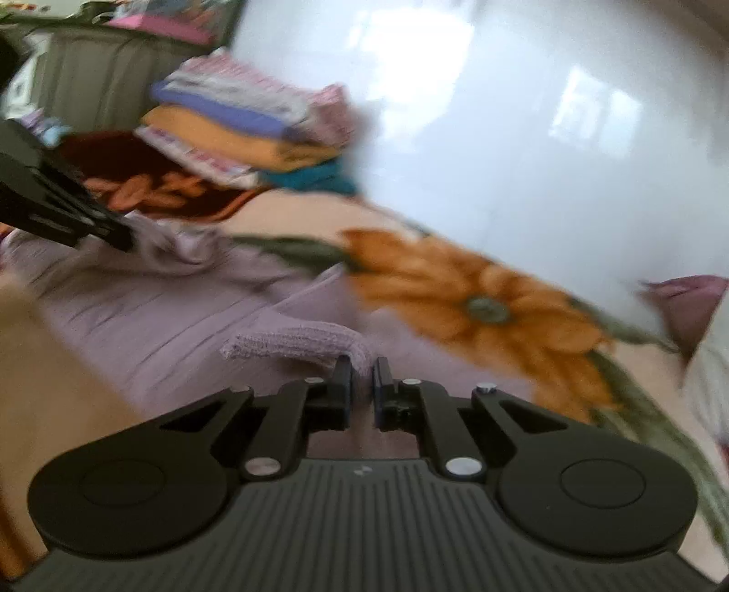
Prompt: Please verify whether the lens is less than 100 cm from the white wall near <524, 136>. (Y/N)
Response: Y

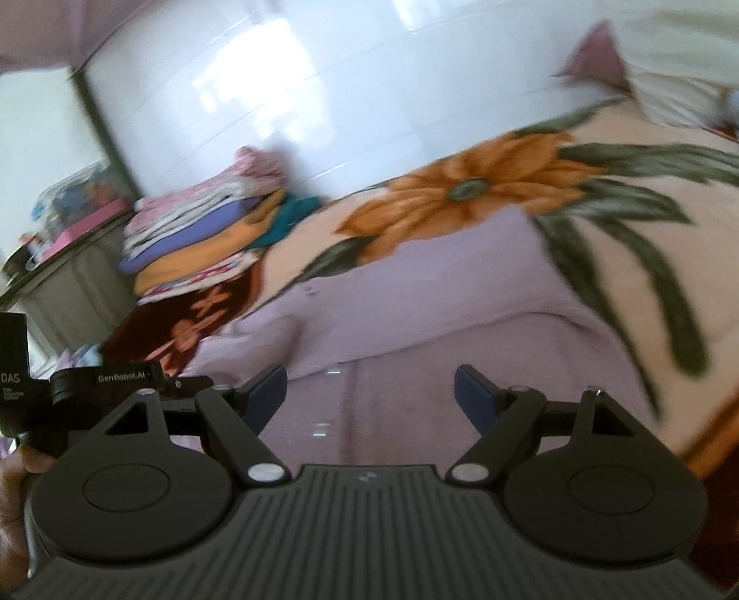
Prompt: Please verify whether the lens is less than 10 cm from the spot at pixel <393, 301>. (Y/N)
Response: N

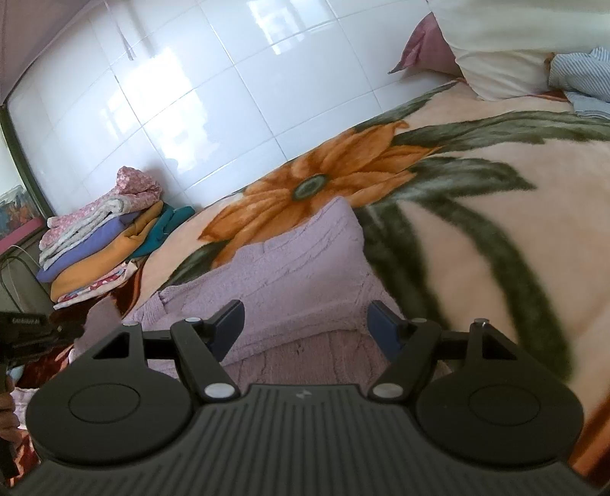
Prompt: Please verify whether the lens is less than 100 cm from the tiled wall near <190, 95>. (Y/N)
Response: Y

